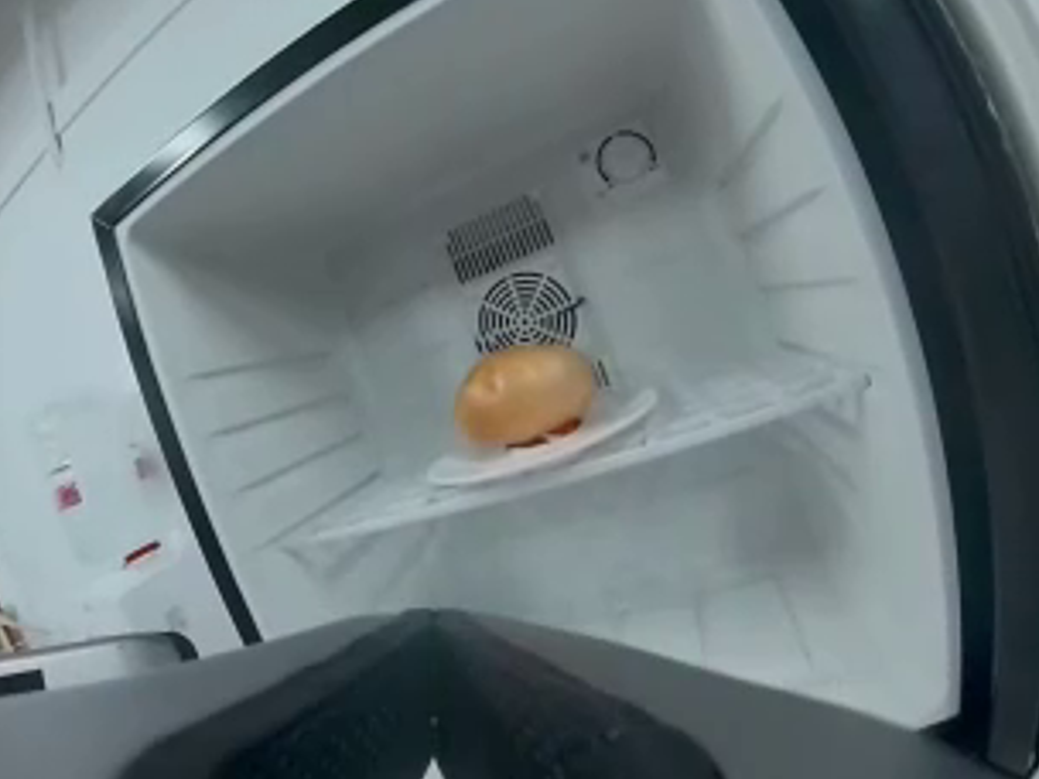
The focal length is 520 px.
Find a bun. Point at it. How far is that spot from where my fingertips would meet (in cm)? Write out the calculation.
Where the fingertips would meet: at (412, 598), depth ≈ 10.7 cm
Bun: at (528, 391), depth ≈ 29.5 cm
Forward = object depth − fingertip depth = 29.5 − 10.7 = 18.8 cm
Right of the fingertips ≈ 5.5 cm
Down from the fingertips ≈ -3.2 cm
Straight-line distance = √(forward² + right² + down²) = √(18.8² + 5.5² + (-3.2)²) = 19.8 cm
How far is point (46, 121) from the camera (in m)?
1.265
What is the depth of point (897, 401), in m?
0.176
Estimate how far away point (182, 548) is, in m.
1.187
